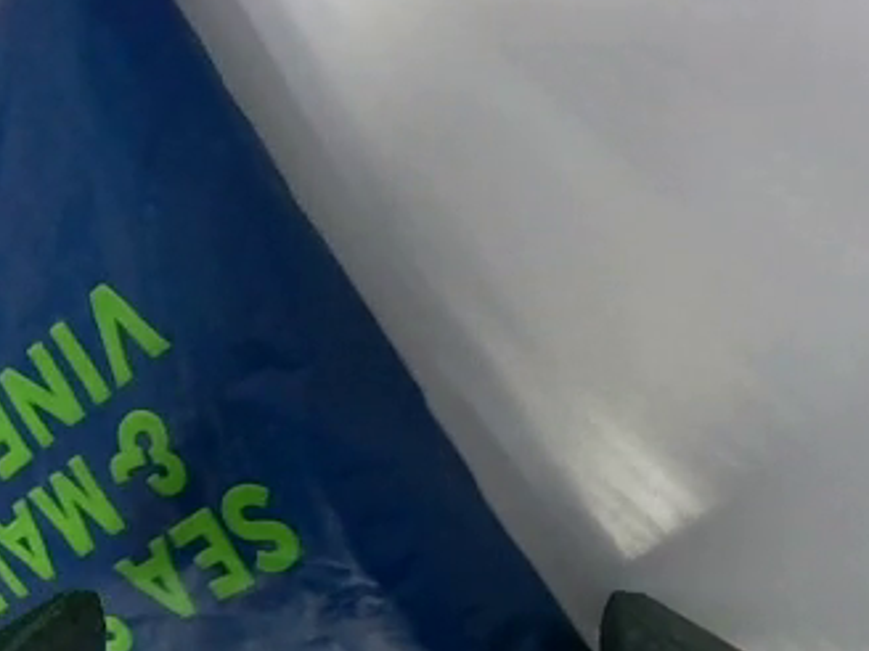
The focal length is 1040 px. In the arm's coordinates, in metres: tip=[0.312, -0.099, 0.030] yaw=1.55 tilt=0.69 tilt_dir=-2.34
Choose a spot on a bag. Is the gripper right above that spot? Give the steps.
Bag: pixel (51, 334)
Where the gripper would land: (348, 611)
Offset right in the image ≈ -0.044 m
Offset up in the image ≈ 0.037 m
Image right, in the arm's axes = (cos(yaw), sin(yaw)) = (cos(1.55), sin(1.55)) = (0.021, 1.000)
Image up, in the arm's axes = (-sin(yaw), cos(yaw)) = (-1.000, 0.021)
Move = offset right × image right + offset up × image up = -0.044 × (0.021, 1.000) + 0.037 × (-1.000, 0.021) = (-0.038, -0.043) m
Goal = tip + move = (0.312, -0.099) + (-0.038, -0.043) = (0.274, -0.142) m
Distance to move = √((-0.038)² + (-0.043)²) = 0.057 m
Lined up (within 0.02 m)? 0.057 ≥ 0.02, so no
